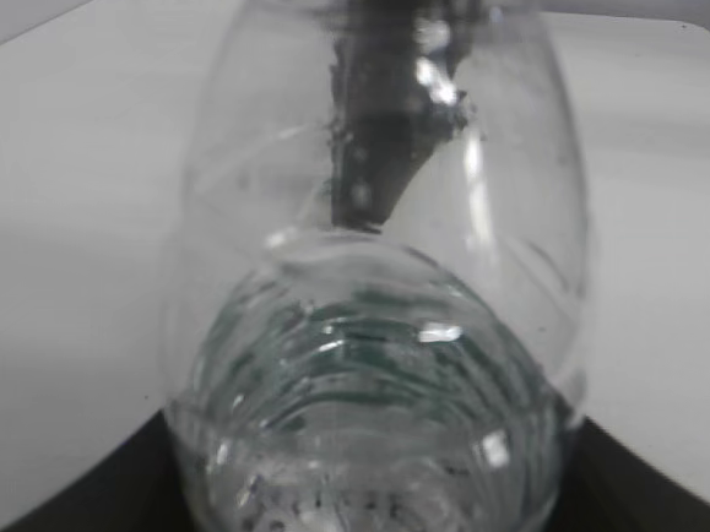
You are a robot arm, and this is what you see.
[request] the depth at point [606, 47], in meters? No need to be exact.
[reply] 0.53 m
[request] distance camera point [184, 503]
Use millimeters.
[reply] 95 mm
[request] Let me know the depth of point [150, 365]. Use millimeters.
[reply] 225 mm
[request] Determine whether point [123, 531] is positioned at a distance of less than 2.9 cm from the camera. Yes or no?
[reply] No
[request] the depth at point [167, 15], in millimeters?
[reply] 557 mm
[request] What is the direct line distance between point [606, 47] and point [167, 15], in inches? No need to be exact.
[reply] 16 in
